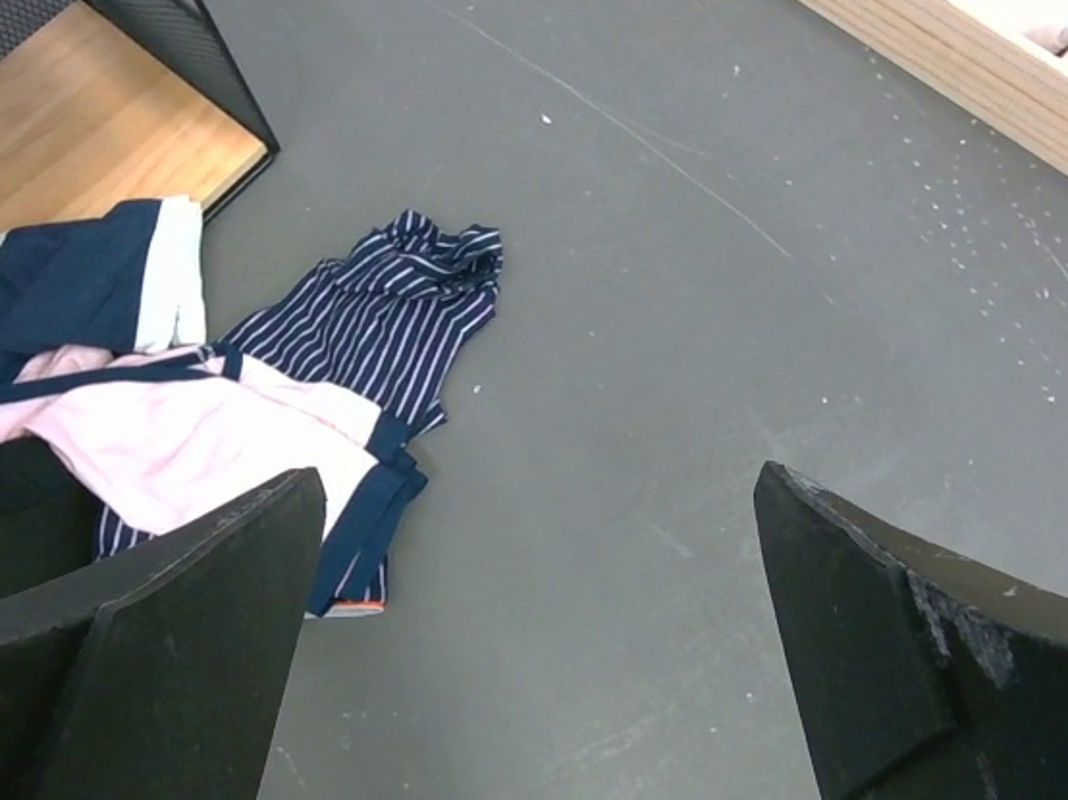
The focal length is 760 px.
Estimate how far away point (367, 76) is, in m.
0.42
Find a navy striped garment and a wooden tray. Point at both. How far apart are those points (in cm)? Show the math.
Navy striped garment: at (376, 320), depth ≈ 35.2 cm
Wooden tray: at (1063, 106), depth ≈ 37.6 cm
Difference across the image ≈ 35.8 cm
Depth difference = 37.6 - 35.2 = 2.4 cm
Total distance = √(difference across the image² + depth difference²) = √(35.8² + 2.4²) = 35.9 cm
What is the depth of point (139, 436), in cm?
32.8
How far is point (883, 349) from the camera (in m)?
0.37
